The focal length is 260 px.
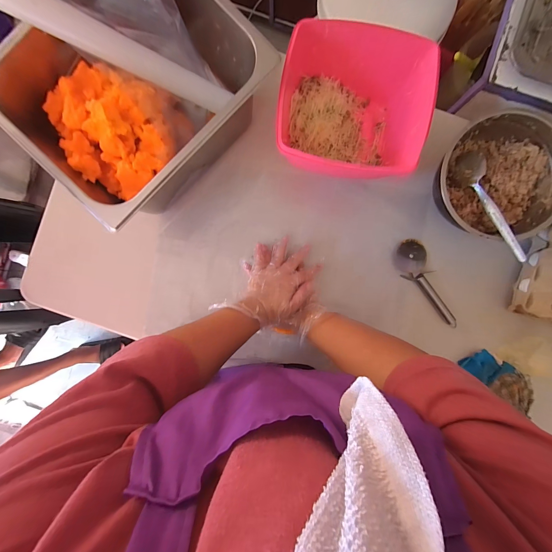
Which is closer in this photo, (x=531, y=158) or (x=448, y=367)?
(x=448, y=367)

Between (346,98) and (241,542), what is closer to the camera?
(241,542)

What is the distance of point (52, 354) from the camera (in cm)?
122.5

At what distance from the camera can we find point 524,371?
46.8 centimetres

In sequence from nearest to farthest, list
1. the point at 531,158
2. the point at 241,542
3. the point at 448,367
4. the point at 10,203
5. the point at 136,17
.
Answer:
the point at 241,542 < the point at 448,367 < the point at 136,17 < the point at 531,158 < the point at 10,203

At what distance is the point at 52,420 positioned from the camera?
0.194 meters

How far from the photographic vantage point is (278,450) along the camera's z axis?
146mm

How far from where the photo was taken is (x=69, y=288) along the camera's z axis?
1.606 feet

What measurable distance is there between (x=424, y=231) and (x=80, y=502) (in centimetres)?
55.5

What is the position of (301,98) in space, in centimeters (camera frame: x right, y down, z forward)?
(4.2, -29.6, 43.3)

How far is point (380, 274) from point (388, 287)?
0.028 metres

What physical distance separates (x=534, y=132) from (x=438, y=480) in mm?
532

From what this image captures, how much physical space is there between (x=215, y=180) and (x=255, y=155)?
0.288ft

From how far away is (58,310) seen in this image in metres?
0.489

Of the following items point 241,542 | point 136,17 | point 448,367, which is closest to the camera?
point 241,542

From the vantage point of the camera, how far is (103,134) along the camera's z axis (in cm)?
35.3

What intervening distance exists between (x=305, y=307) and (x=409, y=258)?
0.735 ft

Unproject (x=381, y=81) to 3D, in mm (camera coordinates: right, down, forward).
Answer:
(183, -339, 453)

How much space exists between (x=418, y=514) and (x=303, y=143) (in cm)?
48.1

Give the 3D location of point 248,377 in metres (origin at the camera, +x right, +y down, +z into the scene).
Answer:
(-0.025, 0.093, 0.239)

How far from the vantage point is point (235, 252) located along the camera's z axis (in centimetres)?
50.5

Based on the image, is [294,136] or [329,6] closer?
[294,136]

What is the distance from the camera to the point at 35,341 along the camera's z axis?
4.111 ft
